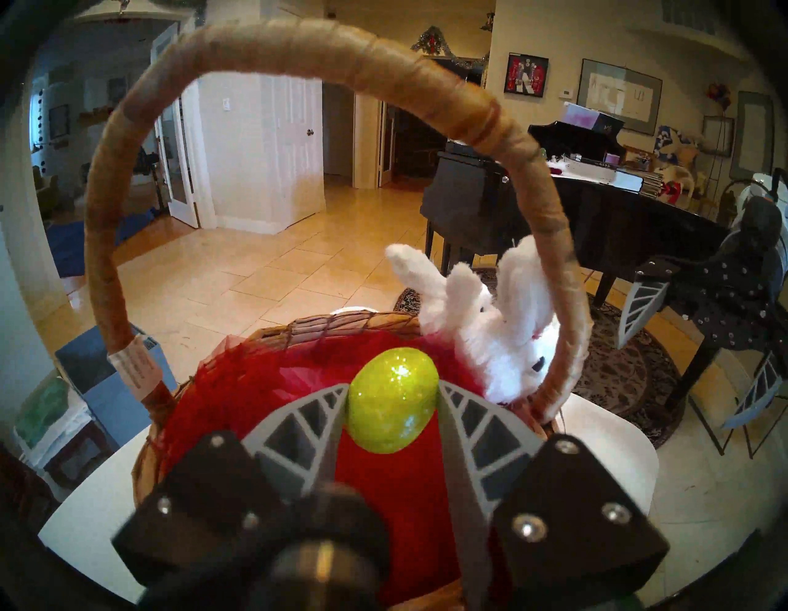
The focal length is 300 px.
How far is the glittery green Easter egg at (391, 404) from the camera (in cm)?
12.0
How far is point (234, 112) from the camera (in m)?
2.336
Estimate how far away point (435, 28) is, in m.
3.227
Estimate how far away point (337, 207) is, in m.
3.732
